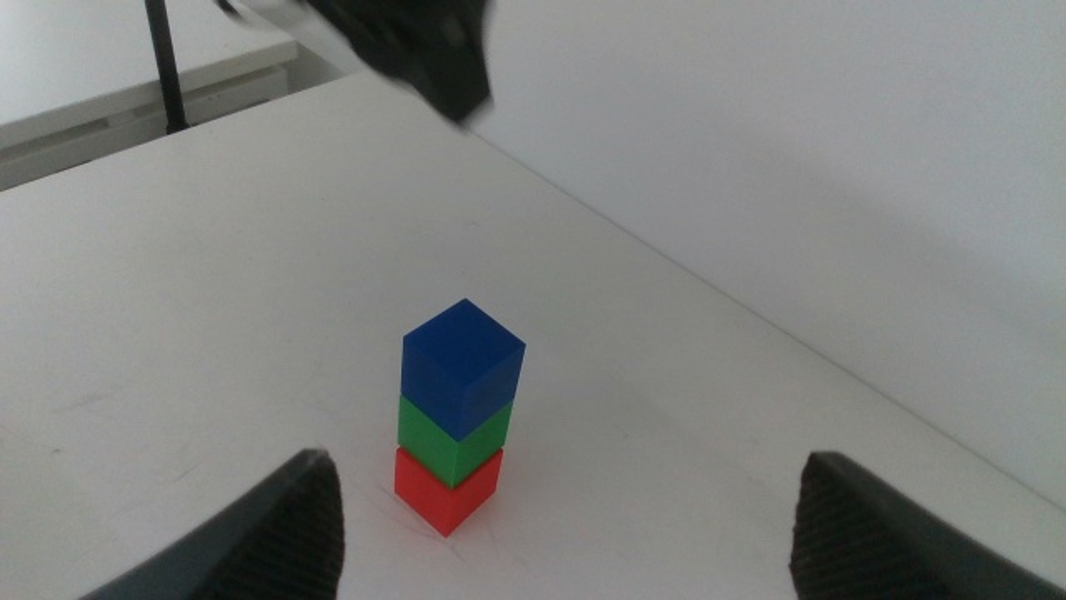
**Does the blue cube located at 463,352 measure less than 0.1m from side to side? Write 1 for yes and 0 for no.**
1

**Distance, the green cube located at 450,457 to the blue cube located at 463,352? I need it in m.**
~0.070m

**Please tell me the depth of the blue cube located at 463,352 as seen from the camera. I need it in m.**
~0.416m

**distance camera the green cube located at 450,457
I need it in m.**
~0.444m

